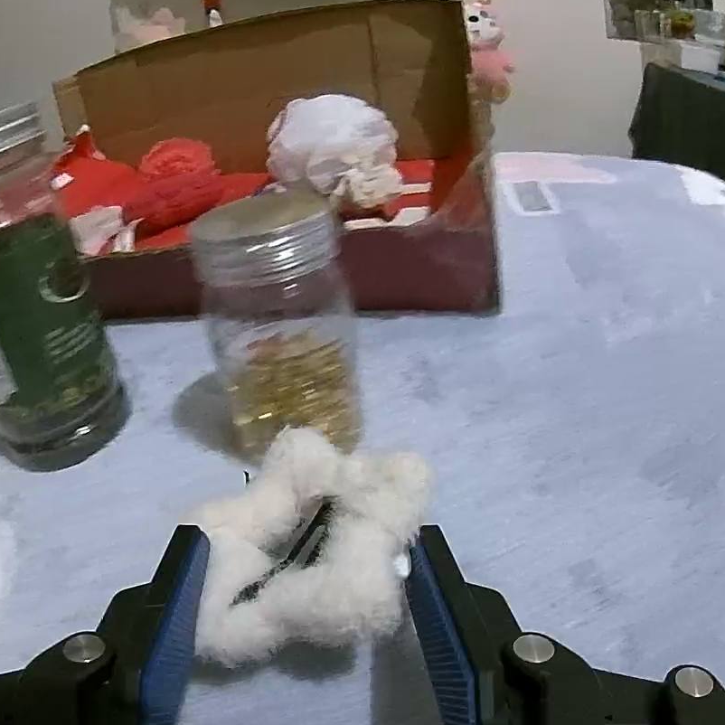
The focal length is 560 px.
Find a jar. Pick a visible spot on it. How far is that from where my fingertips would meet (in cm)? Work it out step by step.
Where the fingertips would meet: at (308, 553), depth ~ 12.9 cm
Jar: at (265, 256), depth ~ 13.7 cm
Forward = object depth - fingertip depth = 13.7 - 12.9 = 0.8 cm
Right of the fingertips ~ -1.1 cm
Down from the fingertips ~ -7.2 cm
Straight-line distance = sqrt(forward**2 + right**2 + down**2) = sqrt(0.8**2 + (-1.1)**2 + (-7.2)**2) = 7.3 cm
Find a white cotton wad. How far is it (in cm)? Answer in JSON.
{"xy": [345, 598], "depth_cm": 10.2}
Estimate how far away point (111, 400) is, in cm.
20.3
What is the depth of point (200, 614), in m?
0.112
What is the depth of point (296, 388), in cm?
15.9
